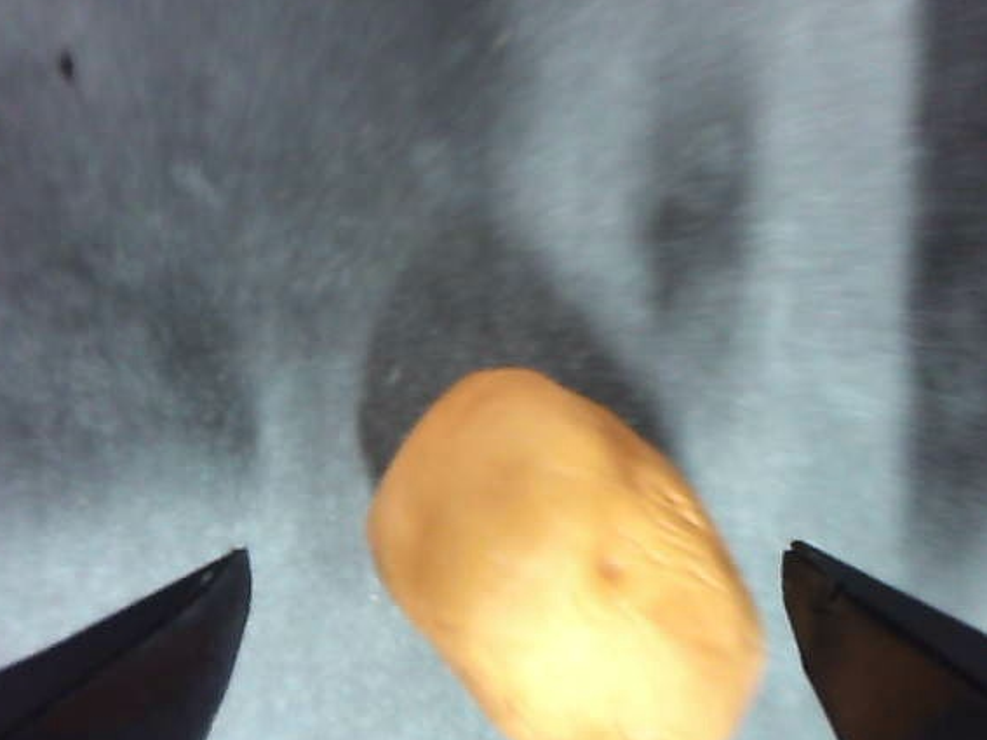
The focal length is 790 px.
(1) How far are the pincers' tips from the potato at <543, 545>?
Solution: 0.3 in
